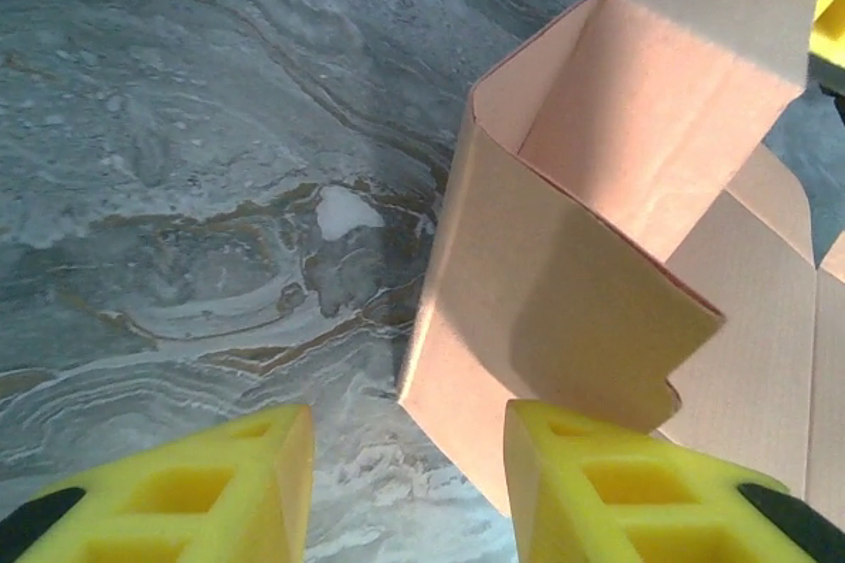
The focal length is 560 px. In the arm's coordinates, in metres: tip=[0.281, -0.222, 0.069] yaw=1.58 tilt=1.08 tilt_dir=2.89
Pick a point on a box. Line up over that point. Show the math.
Box: pixel (576, 251)
Going straight down, the gripper lands at: (313, 476)
Offset right in the picture: about 0.009 m
Offset up in the picture: about 0.018 m
Picture right, in the arm's axes = (cos(yaw), sin(yaw)) = (cos(1.58), sin(1.58)) = (-0.009, 1.000)
Picture up, in the arm's axes = (-sin(yaw), cos(yaw)) = (-1.000, -0.009)
Move = offset right * picture right + offset up * picture up = 0.009 * (-0.009, 1.000) + 0.018 * (-1.000, -0.009) = (-0.018, 0.009) m
Target = tip + move = (0.281, -0.222) + (-0.018, 0.009) = (0.263, -0.213) m
Length of the move = sqrt((-0.018)^2 + 0.009^2) = 0.02012 m
Already lined up (within 0.02 m)? 0.02012 >= 0.02, so no
